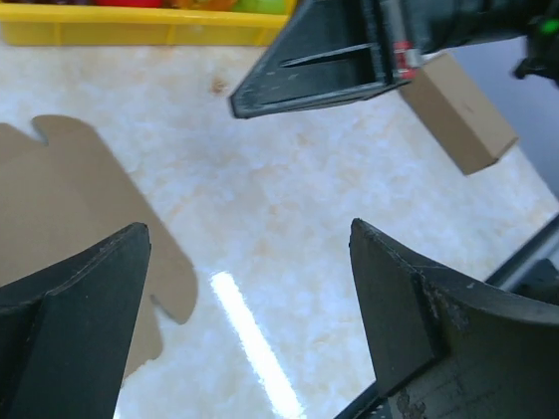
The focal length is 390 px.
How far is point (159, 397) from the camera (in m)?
0.327
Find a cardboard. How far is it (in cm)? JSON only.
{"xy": [475, 135], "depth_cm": 56.3}
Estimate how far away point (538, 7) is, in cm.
23.3
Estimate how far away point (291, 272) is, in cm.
42.1
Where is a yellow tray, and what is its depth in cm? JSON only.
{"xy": [28, 25], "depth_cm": 38.0}
